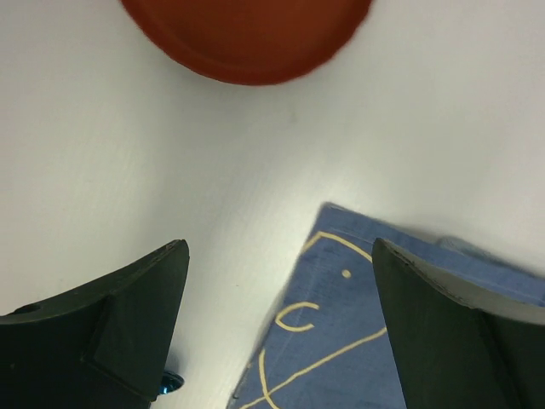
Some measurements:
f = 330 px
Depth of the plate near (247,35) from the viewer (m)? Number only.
0.22
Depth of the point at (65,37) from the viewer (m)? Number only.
0.21
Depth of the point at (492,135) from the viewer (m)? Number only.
0.28
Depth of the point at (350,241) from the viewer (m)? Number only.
0.29
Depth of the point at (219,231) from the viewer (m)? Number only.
0.27
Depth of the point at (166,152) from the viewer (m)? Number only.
0.24
